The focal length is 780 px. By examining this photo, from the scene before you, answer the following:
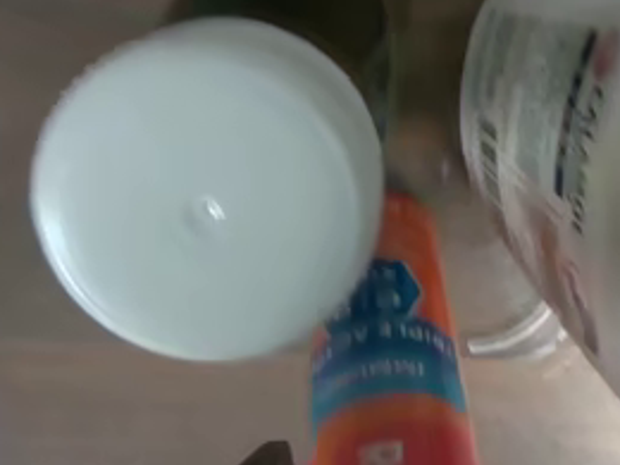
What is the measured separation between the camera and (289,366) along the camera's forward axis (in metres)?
0.205

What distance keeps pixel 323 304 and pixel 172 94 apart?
0.074 ft

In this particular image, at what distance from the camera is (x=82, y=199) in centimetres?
7.1

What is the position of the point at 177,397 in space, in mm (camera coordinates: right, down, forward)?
(-32, 42, 210)

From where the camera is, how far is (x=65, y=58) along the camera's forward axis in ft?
0.602

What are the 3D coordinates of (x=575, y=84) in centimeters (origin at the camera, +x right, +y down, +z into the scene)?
(3.4, -1.9, 9.4)

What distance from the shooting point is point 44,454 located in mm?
217

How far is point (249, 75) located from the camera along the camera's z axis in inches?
2.64

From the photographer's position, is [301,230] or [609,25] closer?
[301,230]

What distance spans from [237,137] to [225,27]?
1.1cm

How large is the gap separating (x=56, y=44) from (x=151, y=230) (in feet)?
0.414

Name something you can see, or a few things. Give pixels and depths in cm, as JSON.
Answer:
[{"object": "white cap", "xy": [211, 215], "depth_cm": 7.0}, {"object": "orange tube", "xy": [401, 454], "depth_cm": 9.6}]

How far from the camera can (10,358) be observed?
0.209 m

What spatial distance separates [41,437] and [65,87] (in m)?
0.091

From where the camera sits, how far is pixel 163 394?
0.210 metres

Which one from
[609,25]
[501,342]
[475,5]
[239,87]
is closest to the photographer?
[239,87]

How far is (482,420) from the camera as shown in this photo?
20.9cm

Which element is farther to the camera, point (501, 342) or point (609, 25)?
point (501, 342)
